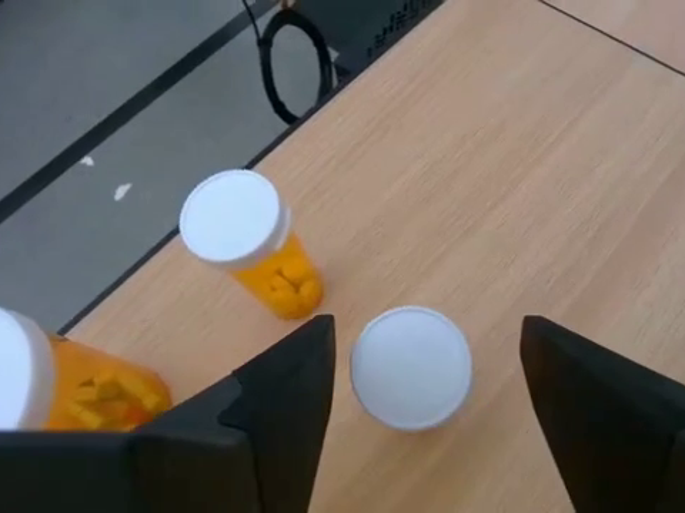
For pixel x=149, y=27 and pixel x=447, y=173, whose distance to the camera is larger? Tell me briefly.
Farther: pixel x=149, y=27
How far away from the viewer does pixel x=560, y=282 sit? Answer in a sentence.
The camera is 154 mm from pixel x=560, y=282.
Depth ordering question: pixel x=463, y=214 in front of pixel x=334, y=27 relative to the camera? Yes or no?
yes
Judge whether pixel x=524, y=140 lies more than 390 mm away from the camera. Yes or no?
no
